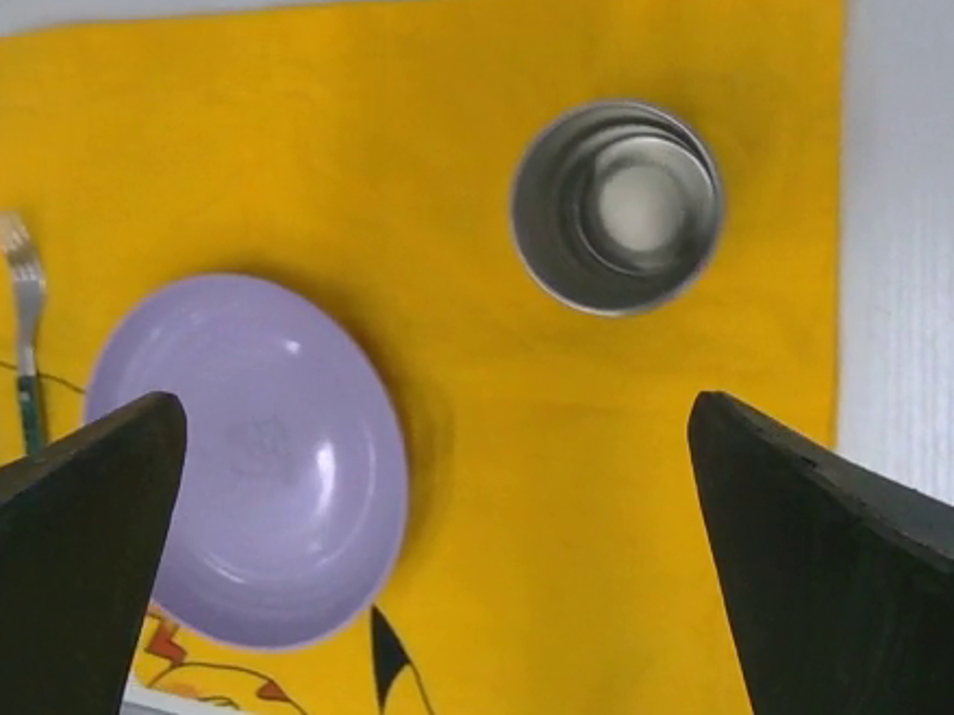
1. How should I move, left or right, to get my gripper in line with the fork at column 9, row 231?
Left.
2. How should I move, left or right, to get my gripper in line with the cloth at column 329, row 151?
Left.
3. How should I move, left or right, to get my gripper in line with the plate at column 285, row 540?
Left.
4. In the approach direction, what's the distance between the fingertips and the plate at column 285, row 540? (in cm)
Around 11.1 cm.
5. remaining TCP advance to the fork at column 9, row 231? (in cm)
Around 27.3 cm.
6. How deep is the cloth at column 329, row 151 relative to the fingertips, in the gripper's pointing direction? (in cm)
Around 25.0 cm.
